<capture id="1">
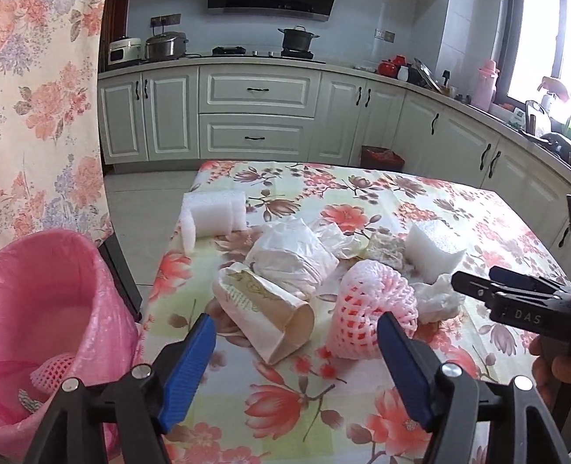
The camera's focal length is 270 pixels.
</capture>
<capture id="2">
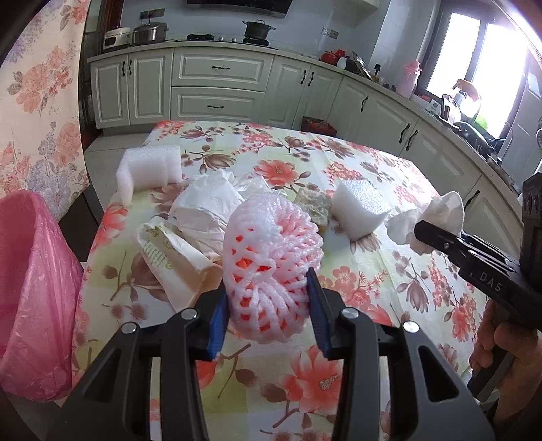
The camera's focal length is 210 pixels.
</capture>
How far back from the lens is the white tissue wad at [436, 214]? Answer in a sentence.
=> The camera depth at the white tissue wad at [436, 214] is 0.15m.
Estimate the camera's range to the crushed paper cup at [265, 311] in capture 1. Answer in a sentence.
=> The crushed paper cup at [265, 311] in capture 1 appears at a camera distance of 0.24m.
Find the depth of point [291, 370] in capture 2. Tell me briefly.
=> Point [291, 370] in capture 2 appears at a camera distance of 0.16m.
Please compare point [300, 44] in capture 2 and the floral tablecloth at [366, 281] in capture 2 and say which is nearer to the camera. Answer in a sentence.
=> The nearer to the camera, of point [300, 44] in capture 2 and the floral tablecloth at [366, 281] in capture 2, is the floral tablecloth at [366, 281] in capture 2.
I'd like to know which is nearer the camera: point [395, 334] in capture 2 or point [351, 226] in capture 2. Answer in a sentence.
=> Comparing point [395, 334] in capture 2 with point [351, 226] in capture 2, the nearer to the camera is point [395, 334] in capture 2.
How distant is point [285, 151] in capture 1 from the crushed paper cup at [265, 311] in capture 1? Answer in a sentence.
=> The 3D distance between the crushed paper cup at [265, 311] in capture 1 and point [285, 151] in capture 1 comes to 1.63m.
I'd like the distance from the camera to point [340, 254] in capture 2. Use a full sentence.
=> The camera's distance to point [340, 254] in capture 2 comes out to 0.26m.
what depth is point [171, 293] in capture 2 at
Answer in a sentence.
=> Relative to the camera, point [171, 293] in capture 2 sits at a depth of 0.17m.
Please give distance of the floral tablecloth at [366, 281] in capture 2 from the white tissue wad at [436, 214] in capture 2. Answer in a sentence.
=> From the floral tablecloth at [366, 281] in capture 2 to the white tissue wad at [436, 214] in capture 2 it is 0.13m.
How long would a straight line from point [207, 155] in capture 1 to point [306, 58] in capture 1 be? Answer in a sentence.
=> The segment joining point [207, 155] in capture 1 and point [306, 58] in capture 1 has a length of 0.94m.
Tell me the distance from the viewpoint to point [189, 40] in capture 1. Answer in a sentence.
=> From where the picture was taken, point [189, 40] in capture 1 is about 1.60m away.
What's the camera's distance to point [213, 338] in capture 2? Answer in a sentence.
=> The camera sees point [213, 338] in capture 2 at a depth of 0.07m.
